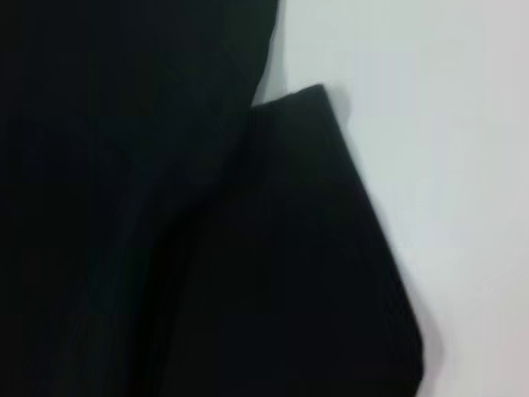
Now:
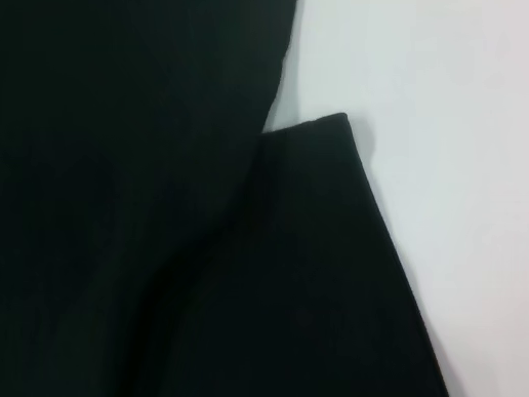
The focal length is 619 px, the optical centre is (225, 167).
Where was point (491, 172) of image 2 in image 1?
[452, 127]
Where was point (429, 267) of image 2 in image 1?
[398, 212]
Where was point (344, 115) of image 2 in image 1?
[322, 87]
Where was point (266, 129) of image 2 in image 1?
[255, 103]
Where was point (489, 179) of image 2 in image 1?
[450, 132]
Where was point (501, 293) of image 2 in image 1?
[461, 231]
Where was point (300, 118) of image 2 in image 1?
[287, 90]
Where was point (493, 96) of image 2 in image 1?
[455, 59]
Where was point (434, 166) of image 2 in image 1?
[402, 125]
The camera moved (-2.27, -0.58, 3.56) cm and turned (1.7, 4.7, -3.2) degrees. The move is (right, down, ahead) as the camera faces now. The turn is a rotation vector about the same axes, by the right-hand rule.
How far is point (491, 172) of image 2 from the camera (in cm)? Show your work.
Same point in image 1: (452, 127)
Lens distortion: small
Without the rotation = (452, 127) rotated by (-1.7, -4.7, 3.2) degrees = (397, 157)
Shift in x = 397 − 491 = -94 px
Pixels from centre = 397 − 225 = 172 px
Depth = (focal length × move right − pixels from centre × move ahead) / shift = (619 × (-2.27) − 172 × 3.56) / (-94) = (-1405.13 − 612.32) / (-94) = -2017.45 / (-94) = 21.5 cm
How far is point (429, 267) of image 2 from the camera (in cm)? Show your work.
Same point in image 1: (398, 212)
Lens distortion: small
Without the rotation = (398, 212) rotated by (-1.7, -4.7, 3.2) degrees = (342, 238)
Shift in x = 342 − 429 = -87 px
Pixels from centre = 342 − 225 = 117 px
Depth = (focal length × move right − pixels from centre × move ahead) / shift = (619 × (-2.27) − 117 × 3.56) / (-87) = (-1405.13 − 416.52) / (-87) = -1821.65 / (-87) = 20.9 cm
